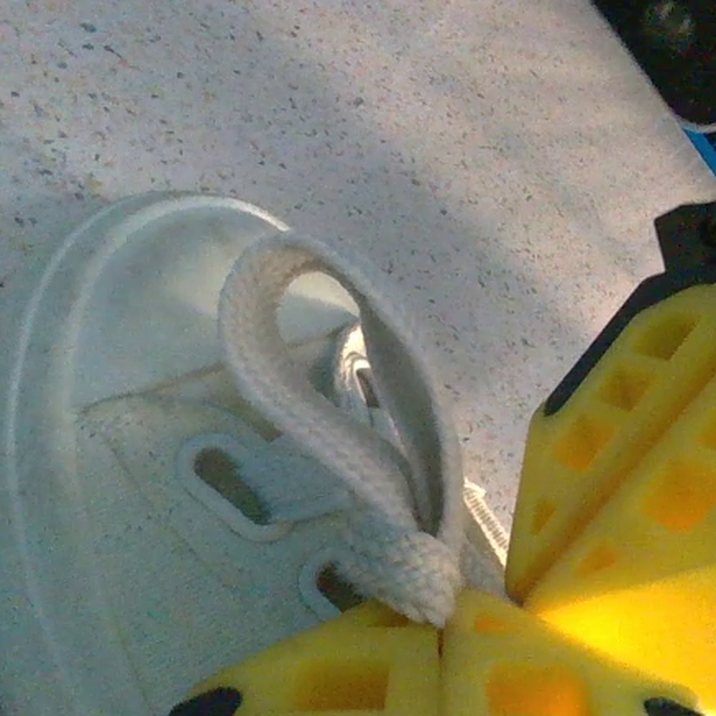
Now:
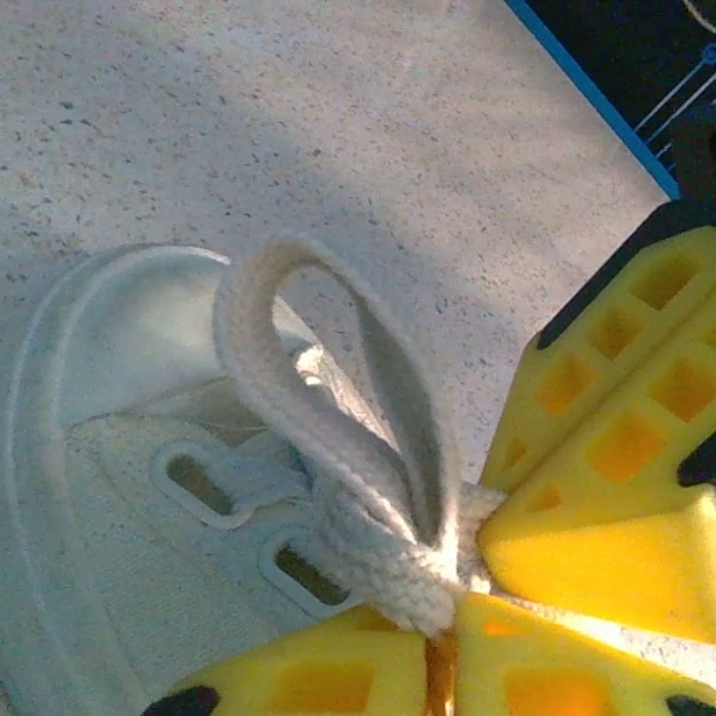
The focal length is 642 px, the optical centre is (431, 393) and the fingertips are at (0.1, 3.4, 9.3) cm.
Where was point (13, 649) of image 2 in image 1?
[9, 653]
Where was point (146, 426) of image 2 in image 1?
[173, 411]
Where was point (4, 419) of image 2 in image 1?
[7, 390]
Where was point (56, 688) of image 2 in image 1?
[54, 700]
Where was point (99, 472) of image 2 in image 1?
[116, 463]
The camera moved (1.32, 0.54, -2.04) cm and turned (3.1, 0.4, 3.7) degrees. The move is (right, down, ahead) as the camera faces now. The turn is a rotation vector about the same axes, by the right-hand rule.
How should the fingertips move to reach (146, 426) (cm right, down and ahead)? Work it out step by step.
In image 1: (173, 411)
Lens distortion: small
Without the rotation = (173, 411) rotated by (-3.1, -0.4, -3.7) degrees = (170, 463)
Shift in y = 463 - 426 = 37 px
Pixels from centre = 463 - 393 = 70 px
Depth = (focal length * move down - pixels from centre * move ahead) / shift = (642 * 0.54 - 70 * (-2.04)) / 37 = (346.68 - (-142.8)) / 37 = 489.48 / 37 = 13.2 cm
Right of the camera = (x - centre x) * depth / focal length = (146 - 431) * 13.2 / 642 = -5.9 cm
Down from the camera = (y - centre y) * depth / focal length = (426 - 393) * 13.2 / 642 = 0.7 cm
From the fingertips = (right, down, depth) - fingertips = (-5.9, 0.7, 13.2) - (0.1, 3.4, 9.3) = (-6.0, -2.7, 3.9) cm
Is that point where the fingertips would close? no
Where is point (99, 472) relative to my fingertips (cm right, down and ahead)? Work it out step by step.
In image 1: (116, 463)
Lens distortion: small
Without the rotation = (116, 463) rotated by (-3.1, -0.4, -3.7) degrees = (114, 519)
Shift in y = 519 - 472 = 47 px
Pixels from centre = 519 - 393 = 126 px
Depth = (focal length * move down - pixels from centre * move ahead) / shift = (642 * 0.54 - 126 * (-2.04)) / 47 = (346.68 - (-257.04)) / 47 = 603.72 / 47 = 12.8 cm
Right of the camera = (x - centre x) * depth / focal length = (99 - 431) * 12.8 / 642 = -6.6 cm
Down from the camera = (y - centre y) * depth / focal length = (472 - 393) * 12.8 / 642 = 1.6 cm
From the fingertips = (right, down, depth) - fingertips = (-6.6, 1.6, 12.8) - (0.1, 3.4, 9.3) = (-6.7, -1.8, 3.5) cm
Is that point where the fingertips would close? no
